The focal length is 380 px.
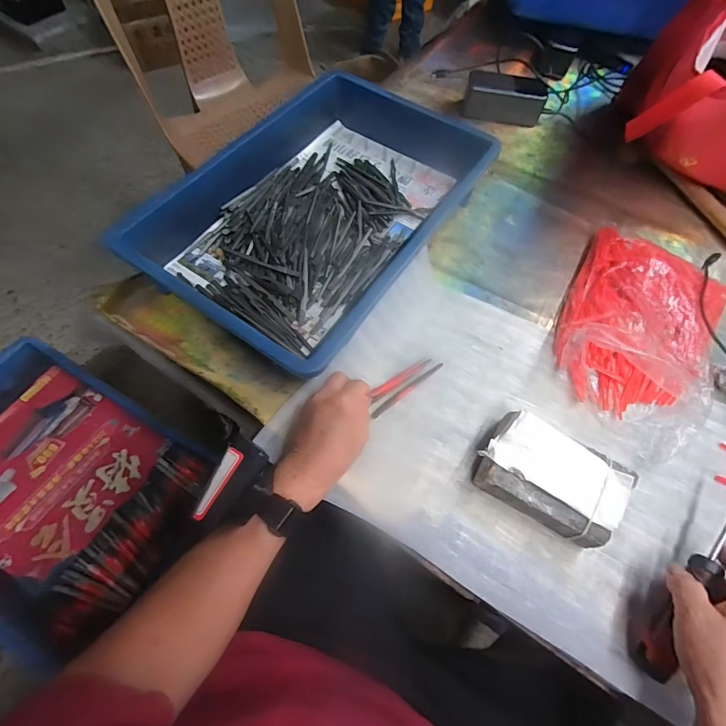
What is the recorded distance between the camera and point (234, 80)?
2.768 feet

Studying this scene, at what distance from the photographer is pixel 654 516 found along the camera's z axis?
1.260ft

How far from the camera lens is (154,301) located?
482 mm

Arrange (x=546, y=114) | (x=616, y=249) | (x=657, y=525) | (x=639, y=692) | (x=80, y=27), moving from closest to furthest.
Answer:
1. (x=639, y=692)
2. (x=657, y=525)
3. (x=616, y=249)
4. (x=546, y=114)
5. (x=80, y=27)

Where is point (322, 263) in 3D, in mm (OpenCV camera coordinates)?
(-51, -127, 486)

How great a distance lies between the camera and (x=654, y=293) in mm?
454

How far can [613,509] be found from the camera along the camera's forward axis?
33.9 centimetres

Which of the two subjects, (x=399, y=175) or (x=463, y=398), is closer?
(x=463, y=398)

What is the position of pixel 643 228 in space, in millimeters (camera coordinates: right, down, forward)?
(421, -201, 573)

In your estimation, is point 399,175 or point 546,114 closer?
point 399,175

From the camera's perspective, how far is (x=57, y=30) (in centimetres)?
153.9

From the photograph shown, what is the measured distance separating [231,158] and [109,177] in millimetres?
1174

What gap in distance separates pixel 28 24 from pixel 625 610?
240.8cm

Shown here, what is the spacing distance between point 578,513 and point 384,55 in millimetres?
1606

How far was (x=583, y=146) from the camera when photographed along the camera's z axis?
0.646 m

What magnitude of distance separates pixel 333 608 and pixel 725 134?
72.9 cm

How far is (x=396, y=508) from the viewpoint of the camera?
36.4cm

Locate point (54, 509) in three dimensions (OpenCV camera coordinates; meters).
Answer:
(-0.455, 0.216, 0.564)

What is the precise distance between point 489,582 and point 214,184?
0.537 meters

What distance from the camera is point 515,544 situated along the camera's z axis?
365 millimetres

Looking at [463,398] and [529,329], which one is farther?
[529,329]

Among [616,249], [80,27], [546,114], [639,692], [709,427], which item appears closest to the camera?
[639,692]

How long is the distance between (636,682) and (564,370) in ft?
0.926
